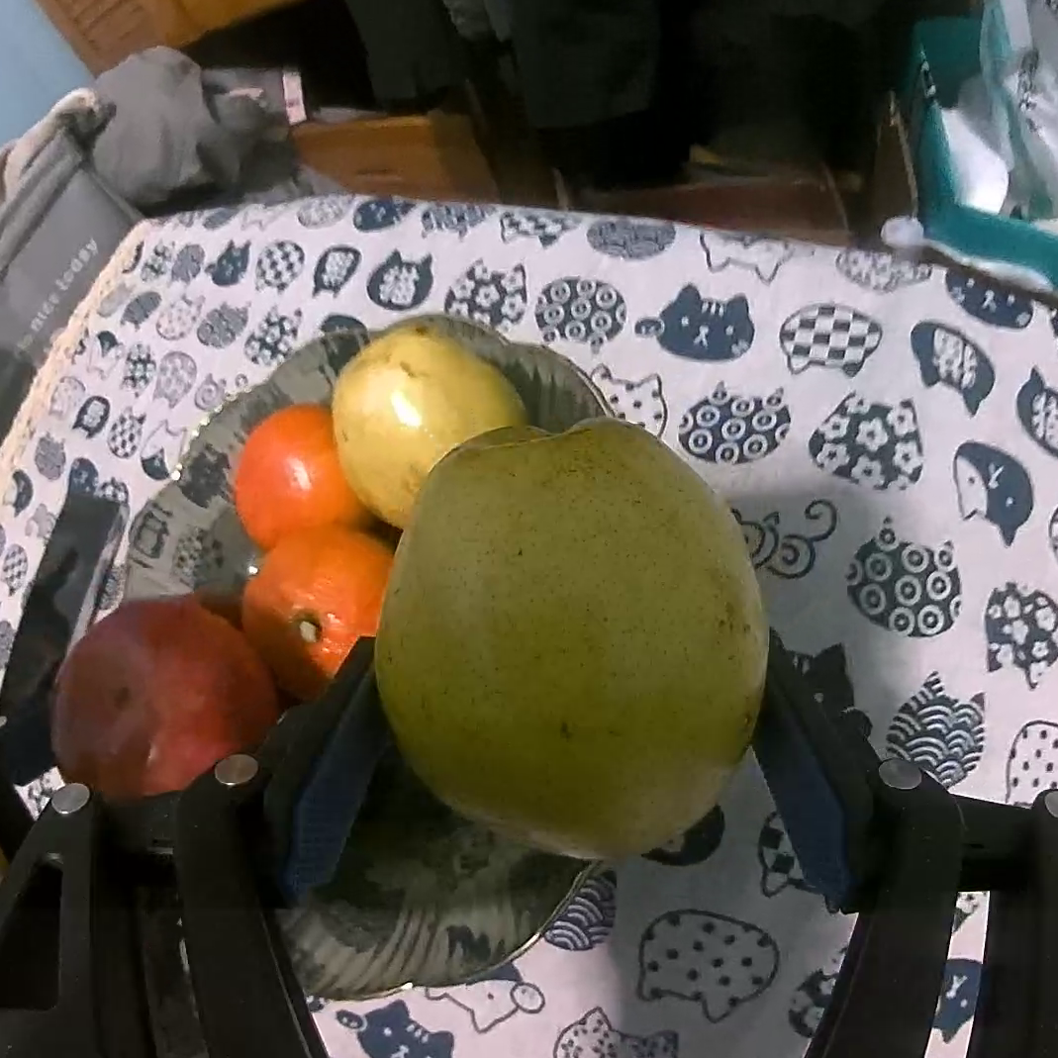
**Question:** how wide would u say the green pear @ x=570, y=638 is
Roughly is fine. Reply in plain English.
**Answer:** It measures about 0.06m.

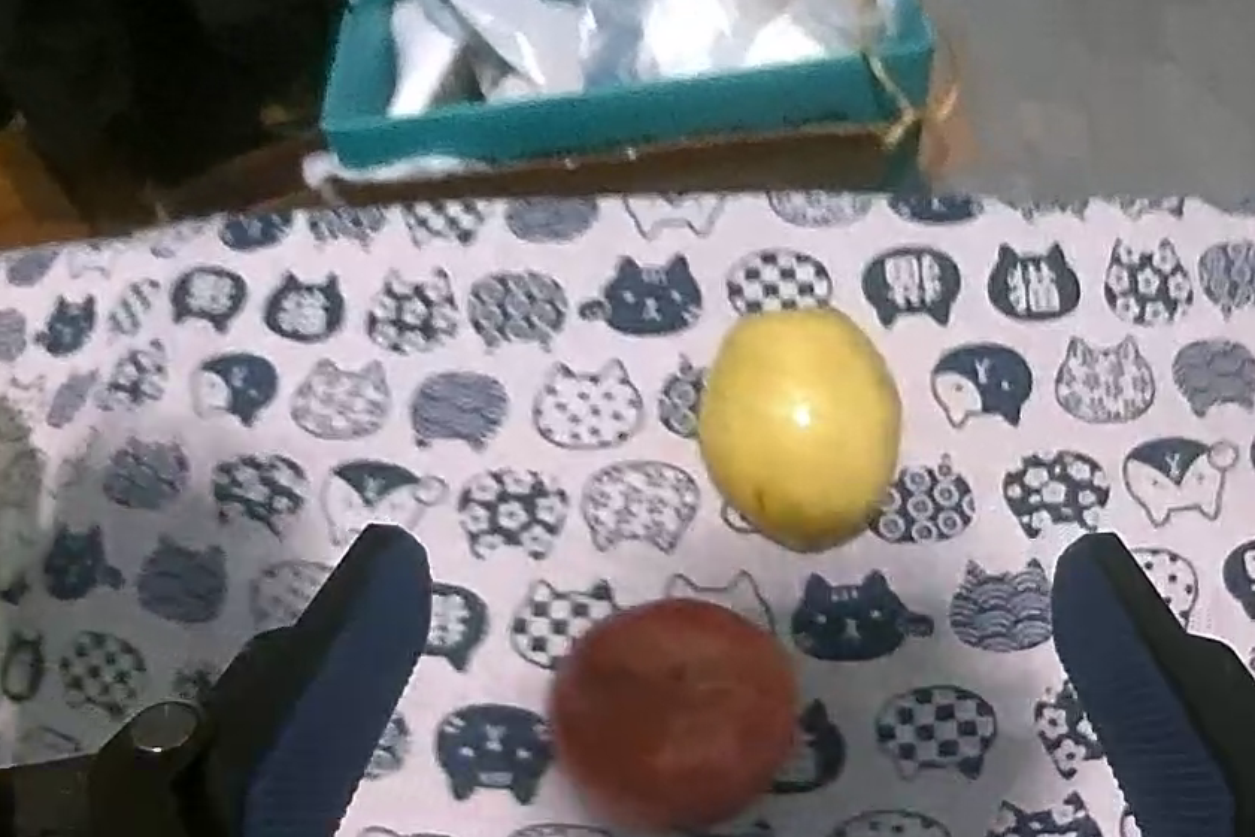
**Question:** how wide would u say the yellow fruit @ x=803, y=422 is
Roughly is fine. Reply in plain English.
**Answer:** It measures about 0.07m.

